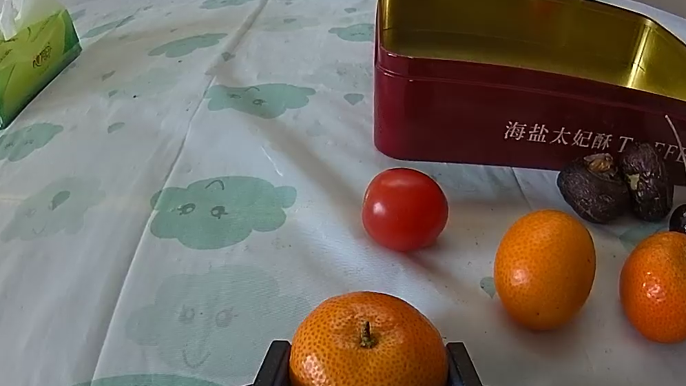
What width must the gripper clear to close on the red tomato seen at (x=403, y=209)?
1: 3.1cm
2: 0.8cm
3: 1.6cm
1

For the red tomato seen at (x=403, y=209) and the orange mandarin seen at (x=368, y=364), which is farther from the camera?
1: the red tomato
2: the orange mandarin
1

